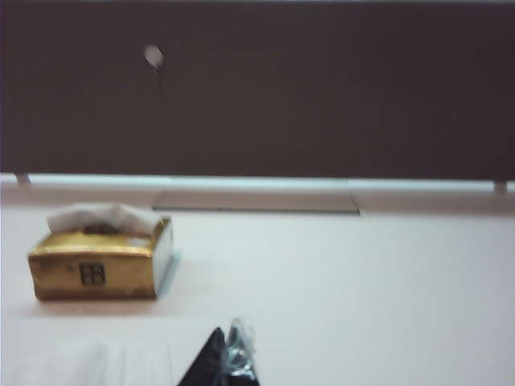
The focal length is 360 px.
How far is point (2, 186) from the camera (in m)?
0.776
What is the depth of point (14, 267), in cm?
48.2
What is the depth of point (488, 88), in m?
0.673
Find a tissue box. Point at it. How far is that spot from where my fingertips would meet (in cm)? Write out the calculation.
Where the fingertips would meet: at (227, 334), depth ≈ 9.6 cm
Tissue box: at (79, 264), depth ≈ 40.6 cm
Ahead = object depth − fingertip depth = 40.6 − 9.6 = 31.0 cm
Right of the fingertips ≈ -19.3 cm
Down from the fingertips ≈ 4.4 cm
Straight-line distance = √(ahead² + right² + down²) = √(31.0² + (-19.3)² + 4.4²) = 36.8 cm
